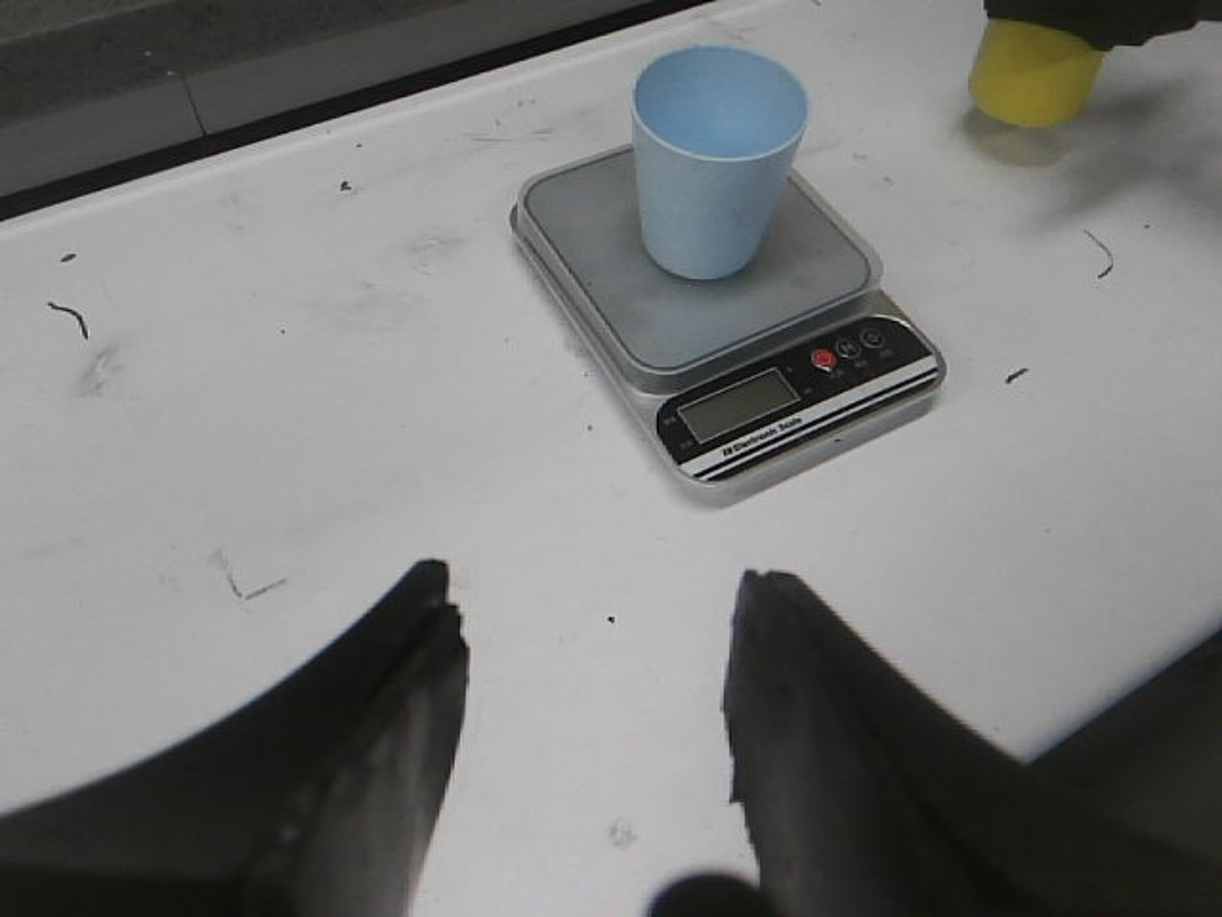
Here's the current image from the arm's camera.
Query: width of the cup at pixel x=718, y=113?
A: 6.6 centimeters
B: 3.3 centimeters
C: 1.7 centimeters
D: 0.8 centimeters
Result: A
Query: What would the cup at pixel x=718, y=113 measure tip to tip?
A: 6.4 centimeters
B: 10.1 centimeters
C: 4.0 centimeters
Result: B
Query: Estimate the distance from the camera to the cup at pixel x=718, y=113.
A: 82.8 centimeters
B: 43.3 centimeters
Result: B
